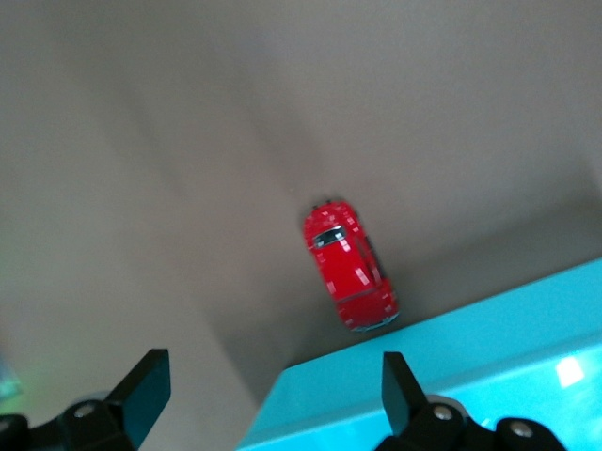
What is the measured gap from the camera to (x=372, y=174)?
25.9cm

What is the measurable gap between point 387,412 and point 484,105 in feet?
0.656

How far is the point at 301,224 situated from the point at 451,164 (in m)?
0.112

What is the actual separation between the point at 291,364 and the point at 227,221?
0.415 feet

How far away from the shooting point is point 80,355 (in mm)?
323

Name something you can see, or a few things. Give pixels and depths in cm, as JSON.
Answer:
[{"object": "toy", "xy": [350, 279], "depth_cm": 24.7}]

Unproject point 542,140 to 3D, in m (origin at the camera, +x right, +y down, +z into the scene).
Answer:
(0.154, -0.056, 0.233)

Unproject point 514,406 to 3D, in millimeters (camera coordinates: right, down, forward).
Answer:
(105, 89, 179)

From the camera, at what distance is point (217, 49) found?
248 millimetres

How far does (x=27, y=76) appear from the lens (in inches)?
10.76

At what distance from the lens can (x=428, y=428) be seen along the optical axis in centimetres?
9.8

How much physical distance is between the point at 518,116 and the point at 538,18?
2.22 inches

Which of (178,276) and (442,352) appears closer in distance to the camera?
(442,352)

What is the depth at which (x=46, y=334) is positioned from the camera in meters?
0.324

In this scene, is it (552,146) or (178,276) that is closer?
(552,146)

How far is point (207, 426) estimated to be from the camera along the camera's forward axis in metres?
0.319

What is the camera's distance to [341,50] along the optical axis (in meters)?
0.241
